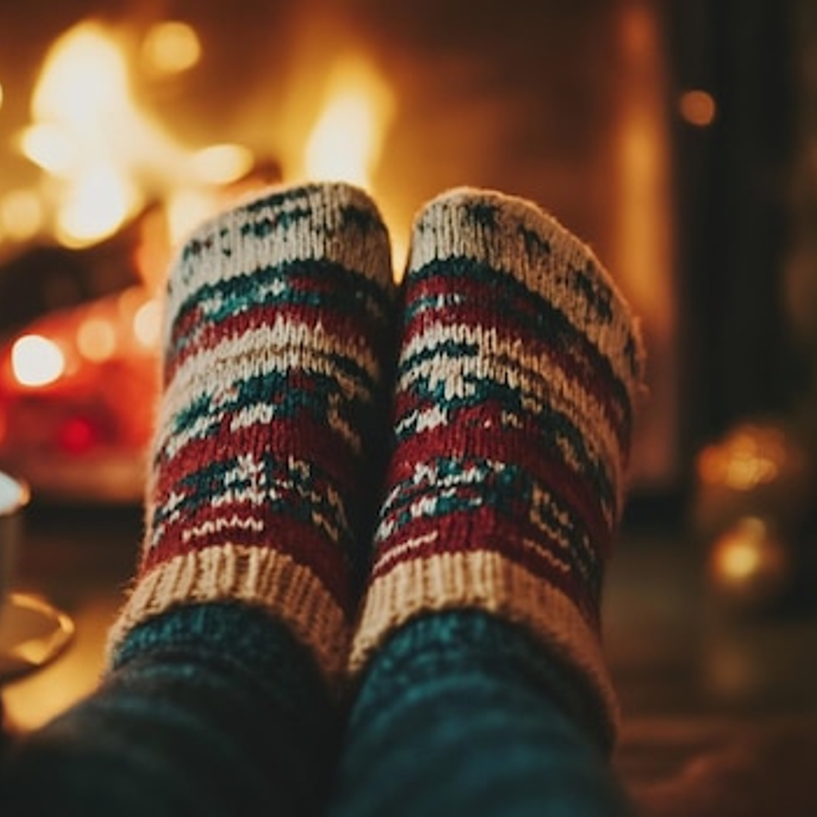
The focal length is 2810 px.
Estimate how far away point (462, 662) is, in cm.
105.6
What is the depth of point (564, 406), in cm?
128.5
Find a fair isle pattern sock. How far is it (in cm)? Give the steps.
Location: (506, 431)
Endpoints: (501, 613), (510, 199)
Apparent size = √((510 - 501)² + (613 - 199)²) = 414 px
Actual size ≈ 18.7 cm
Distance from the camera = focal length · actual size / apparent size = 2810 · 18.7 / 414 = 126.9 cm
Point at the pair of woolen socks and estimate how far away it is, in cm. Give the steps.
Location: (450, 422)
Endpoints: (161, 417), (631, 427)
Apparent size = √((631 - 161)² + (427 - 417)²) = 470 px
Actual size ≈ 21.6 cm
Distance from the camera = focal length · actual size / apparent size = 2810 · 21.6 / 470 = 129.1 cm
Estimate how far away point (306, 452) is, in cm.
126.6
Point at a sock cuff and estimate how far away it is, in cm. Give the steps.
Location: (487, 597)
Endpoints: (371, 585), (601, 643)
Apparent size = √((601 - 371)² + (643 - 585)²) = 237 px
Actual size ≈ 9.4 cm
Distance from the camera = focal length · actual size / apparent size = 2810 · 9.4 / 237 = 111.5 cm
